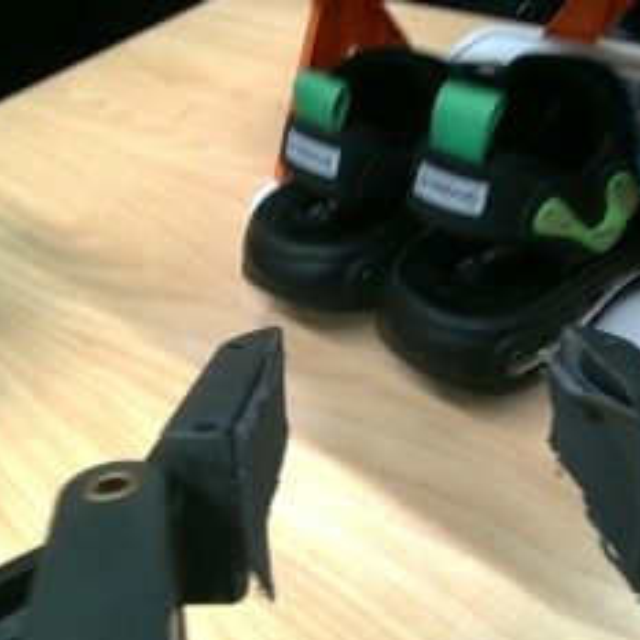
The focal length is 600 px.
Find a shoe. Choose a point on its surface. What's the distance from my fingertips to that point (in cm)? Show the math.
Where the fingertips would meet: pixel (419, 364), depth ≈ 11.2 cm
Shoe: pixel (569, 185), depth ≈ 19.7 cm
Ahead = object depth − fingertip depth = 19.7 − 11.2 = 8.5 cm
Right of the fingertips ≈ 5.6 cm
Down from the fingertips ≈ -5.4 cm
Total distance = √(ahead² + right² + down²) = √(8.5² + 5.6² + (-5.4)²) = 11.5 cm
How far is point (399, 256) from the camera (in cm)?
23.1
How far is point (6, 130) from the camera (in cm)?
44.0
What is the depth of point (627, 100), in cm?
20.7
